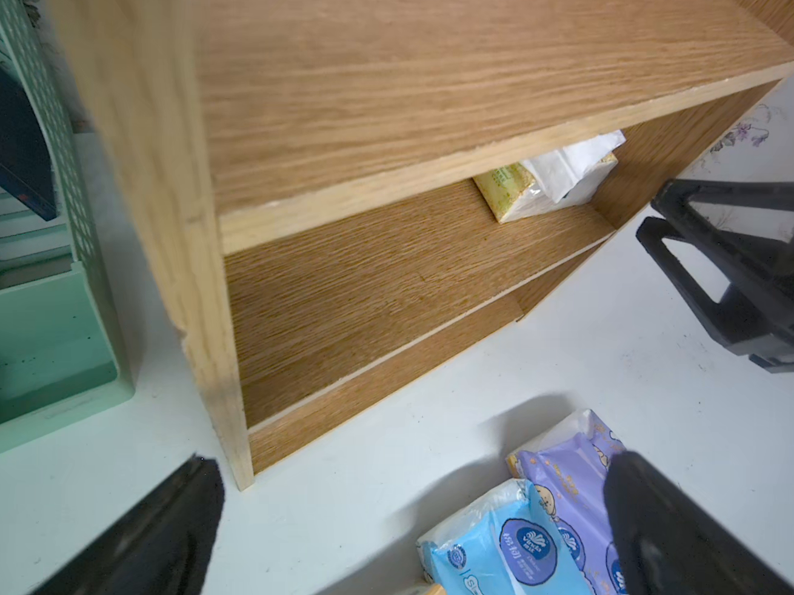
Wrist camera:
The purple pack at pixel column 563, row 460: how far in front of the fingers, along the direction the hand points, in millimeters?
I'd say 170 millimeters.
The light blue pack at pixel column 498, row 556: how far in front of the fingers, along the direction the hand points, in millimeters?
I'd say 110 millimeters.
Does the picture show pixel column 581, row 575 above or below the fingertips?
Pixel column 581, row 575 appears below the fingertips in the picture.
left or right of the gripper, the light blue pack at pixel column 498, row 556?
Right, judging by the image.
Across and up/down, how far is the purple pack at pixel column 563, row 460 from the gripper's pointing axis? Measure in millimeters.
The in-plane displacement from the gripper axis to the purple pack at pixel column 563, row 460 amounts to 125 millimeters to the right and 225 millimeters down.
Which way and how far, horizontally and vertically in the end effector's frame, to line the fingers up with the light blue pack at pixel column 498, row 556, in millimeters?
Move the gripper 61 millimeters to the right and 246 millimeters down.
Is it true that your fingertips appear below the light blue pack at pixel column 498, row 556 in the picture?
No.
